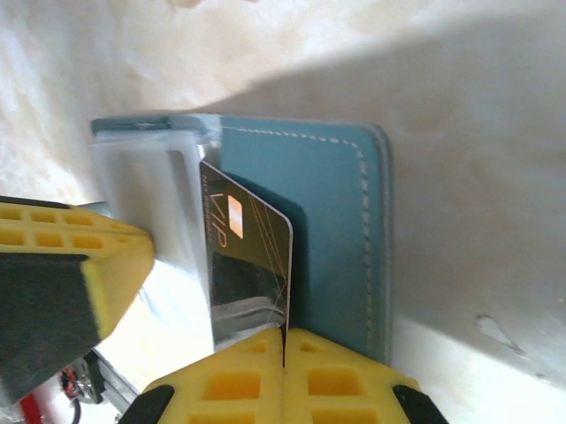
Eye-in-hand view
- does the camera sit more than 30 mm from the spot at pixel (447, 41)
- Yes
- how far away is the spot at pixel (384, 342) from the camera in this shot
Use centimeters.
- The camera is 8.6 cm from the spot at pixel (384, 342).
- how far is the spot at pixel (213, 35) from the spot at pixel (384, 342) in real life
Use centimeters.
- About 10.1 cm.
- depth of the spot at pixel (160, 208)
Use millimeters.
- The camera is 137 mm from the spot at pixel (160, 208).
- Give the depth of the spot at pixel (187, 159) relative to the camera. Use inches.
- Approximately 4.7 in.
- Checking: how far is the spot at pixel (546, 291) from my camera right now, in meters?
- Approximately 0.075 m.
